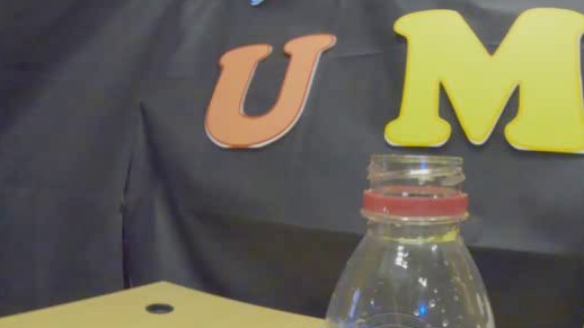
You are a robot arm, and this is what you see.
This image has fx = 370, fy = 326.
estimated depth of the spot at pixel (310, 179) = 720 mm
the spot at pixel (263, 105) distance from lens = 875 mm
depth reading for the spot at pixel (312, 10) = 889 mm
